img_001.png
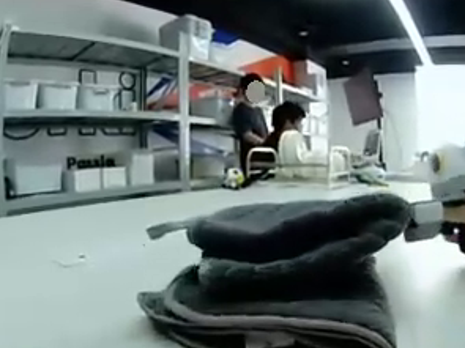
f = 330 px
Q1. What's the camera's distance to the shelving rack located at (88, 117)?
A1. approx. 2.24 m

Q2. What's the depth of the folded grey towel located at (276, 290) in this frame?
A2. approx. 0.23 m

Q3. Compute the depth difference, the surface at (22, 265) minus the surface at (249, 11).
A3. approx. -3.64 m

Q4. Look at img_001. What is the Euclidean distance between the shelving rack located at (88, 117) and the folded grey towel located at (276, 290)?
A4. approx. 2.34 m

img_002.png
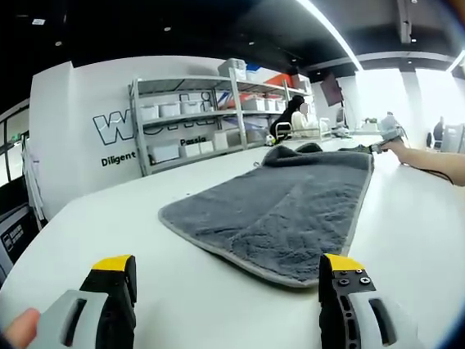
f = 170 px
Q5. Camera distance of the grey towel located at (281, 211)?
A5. approx. 0.23 m

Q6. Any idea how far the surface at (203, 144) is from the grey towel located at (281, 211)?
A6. approx. 2.46 m

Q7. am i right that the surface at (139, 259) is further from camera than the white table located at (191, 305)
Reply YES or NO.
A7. YES

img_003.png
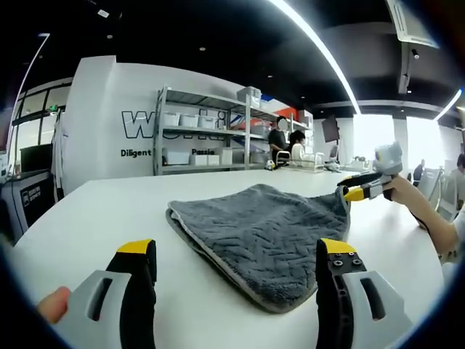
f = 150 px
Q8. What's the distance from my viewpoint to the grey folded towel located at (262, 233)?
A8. approx. 0.21 m

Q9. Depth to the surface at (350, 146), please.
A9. approx. 4.82 m

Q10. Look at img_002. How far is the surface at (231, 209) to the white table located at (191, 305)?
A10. approx. 0.17 m

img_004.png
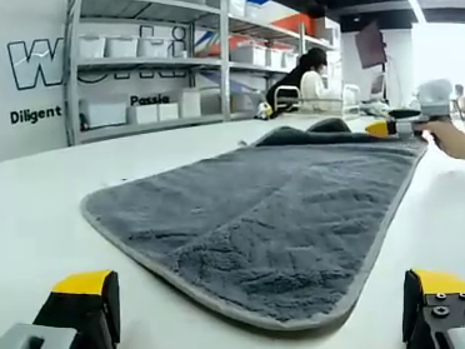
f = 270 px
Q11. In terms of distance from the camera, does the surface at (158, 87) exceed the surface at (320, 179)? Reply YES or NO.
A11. YES

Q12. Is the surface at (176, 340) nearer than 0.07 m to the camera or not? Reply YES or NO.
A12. NO

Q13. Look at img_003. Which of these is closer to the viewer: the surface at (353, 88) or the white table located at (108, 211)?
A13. the white table located at (108, 211)

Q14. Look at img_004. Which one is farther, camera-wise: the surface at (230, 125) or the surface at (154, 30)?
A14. the surface at (154, 30)

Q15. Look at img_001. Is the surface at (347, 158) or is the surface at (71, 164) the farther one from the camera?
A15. the surface at (71, 164)

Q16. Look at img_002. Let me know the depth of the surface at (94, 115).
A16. approx. 1.80 m

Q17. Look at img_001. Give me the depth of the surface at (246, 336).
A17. approx. 0.20 m

